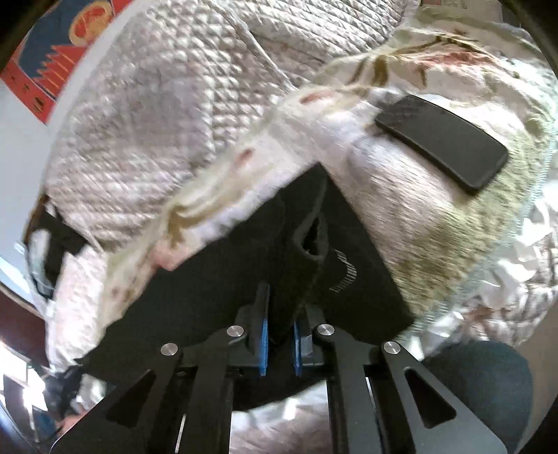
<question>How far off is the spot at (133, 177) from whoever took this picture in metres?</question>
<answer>0.489m</answer>
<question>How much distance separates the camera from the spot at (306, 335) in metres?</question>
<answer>0.072m</answer>
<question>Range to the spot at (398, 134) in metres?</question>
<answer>0.183m</answer>
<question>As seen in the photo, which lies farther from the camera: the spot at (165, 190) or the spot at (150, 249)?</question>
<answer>The spot at (165, 190)</answer>
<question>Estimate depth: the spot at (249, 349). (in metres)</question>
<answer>0.066m</answer>
